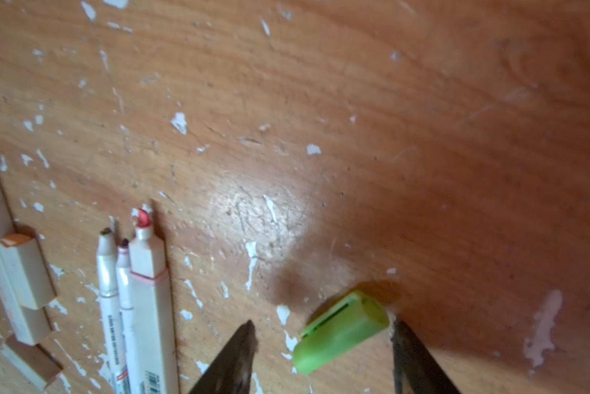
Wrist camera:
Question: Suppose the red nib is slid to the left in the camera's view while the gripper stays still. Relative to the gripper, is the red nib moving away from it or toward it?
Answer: Away from it.

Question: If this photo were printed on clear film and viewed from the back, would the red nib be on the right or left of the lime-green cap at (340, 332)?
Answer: Right.

